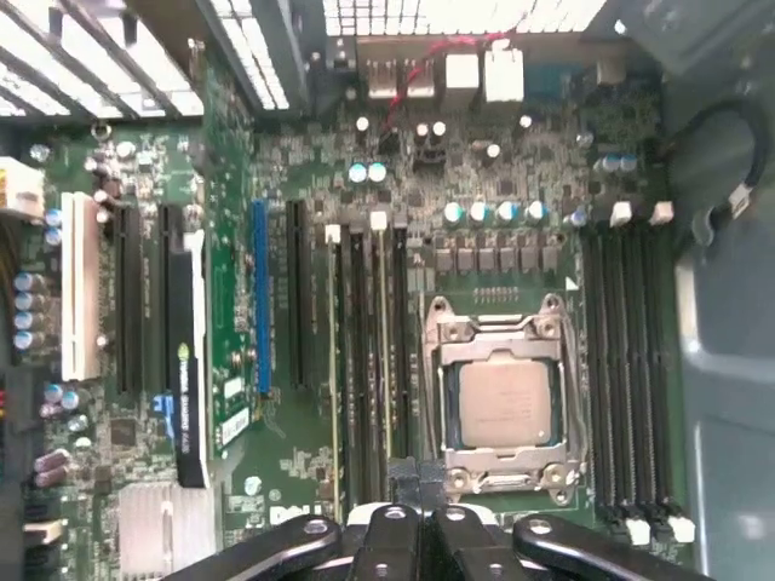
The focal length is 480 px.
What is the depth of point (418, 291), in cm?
23.5
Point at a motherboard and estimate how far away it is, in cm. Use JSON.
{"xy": [270, 311], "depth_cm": 23.3}
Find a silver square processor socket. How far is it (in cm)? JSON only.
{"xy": [504, 390], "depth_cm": 22.7}
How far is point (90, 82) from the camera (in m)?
0.199
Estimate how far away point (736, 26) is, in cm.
16.4
